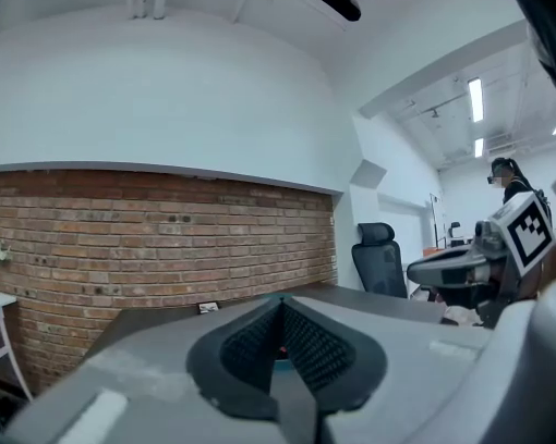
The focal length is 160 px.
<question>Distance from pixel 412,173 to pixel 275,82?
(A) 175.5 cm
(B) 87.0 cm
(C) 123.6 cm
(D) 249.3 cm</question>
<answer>(D)</answer>
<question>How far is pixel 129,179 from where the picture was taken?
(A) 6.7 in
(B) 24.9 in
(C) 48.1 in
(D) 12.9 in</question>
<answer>(B)</answer>
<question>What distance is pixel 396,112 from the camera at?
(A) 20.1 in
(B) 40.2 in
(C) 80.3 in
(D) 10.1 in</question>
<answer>(C)</answer>
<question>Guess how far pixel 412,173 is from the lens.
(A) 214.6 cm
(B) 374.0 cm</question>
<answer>(A)</answer>
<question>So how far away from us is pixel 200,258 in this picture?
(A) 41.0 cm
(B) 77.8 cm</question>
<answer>(B)</answer>
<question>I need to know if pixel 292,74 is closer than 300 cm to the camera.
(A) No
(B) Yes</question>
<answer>(B)</answer>
